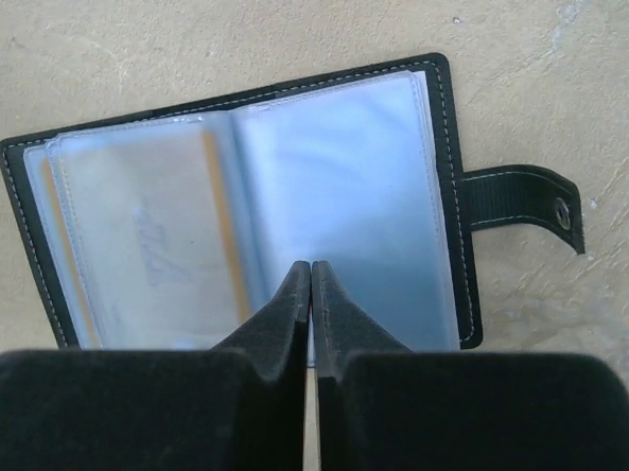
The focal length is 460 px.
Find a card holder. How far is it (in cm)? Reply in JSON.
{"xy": [521, 194], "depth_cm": 16.2}
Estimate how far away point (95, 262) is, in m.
0.170
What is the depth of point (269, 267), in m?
0.170
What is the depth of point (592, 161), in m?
0.159
